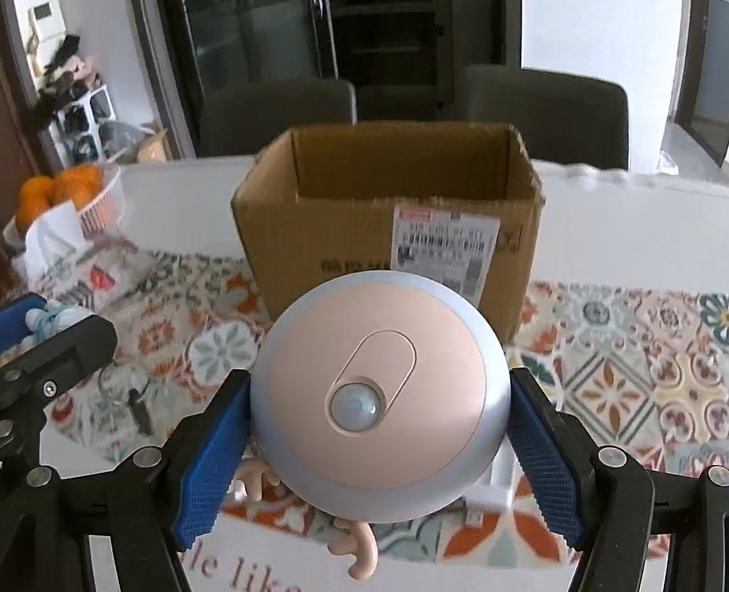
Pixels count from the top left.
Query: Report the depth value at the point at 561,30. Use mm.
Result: The point at 561,30 sits about 1052 mm away.
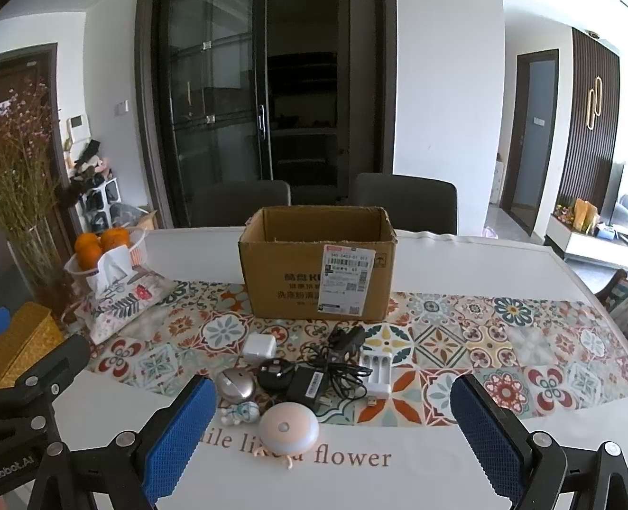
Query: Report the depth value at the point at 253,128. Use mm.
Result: The point at 253,128 sits about 1646 mm away.
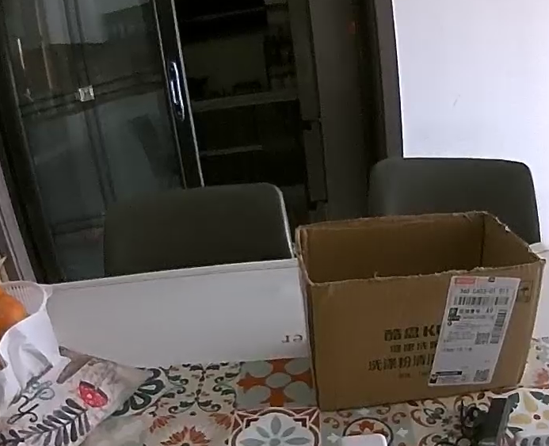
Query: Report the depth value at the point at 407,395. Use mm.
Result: The point at 407,395 sits about 472 mm away.
